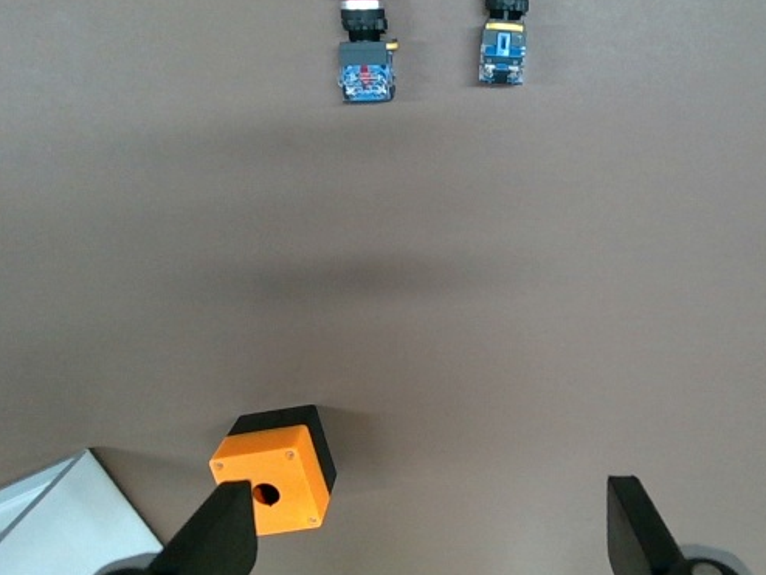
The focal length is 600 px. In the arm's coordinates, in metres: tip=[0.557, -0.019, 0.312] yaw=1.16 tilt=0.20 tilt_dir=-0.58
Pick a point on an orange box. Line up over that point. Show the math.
Orange box: pixel (275, 450)
Where the gripper would land: (465, 223)
Error right in the picture ≈ -0.147 m
Error up in the picture ≈ -0.164 m
Picture right, in the arm's axes = (cos(yaw), sin(yaw)) = (cos(1.16), sin(1.16)) = (0.399, 0.917)
Picture up, in the arm's axes = (-sin(yaw), cos(yaw)) = (-0.917, 0.399)
Move = error right * picture right + error up * picture up = -0.147 * (0.399, 0.917) + (-0.164) * (-0.917, 0.399) = (0.092, -0.200) m
Goal = tip + move = (0.557, -0.019) + (0.092, -0.200) = (0.649, -0.219) m
Distance to move = sqrt(0.092^2 + (-0.200)^2) = 0.220 m
Lined up already (within 0.02 m)? 0.220 >= 0.02, so no
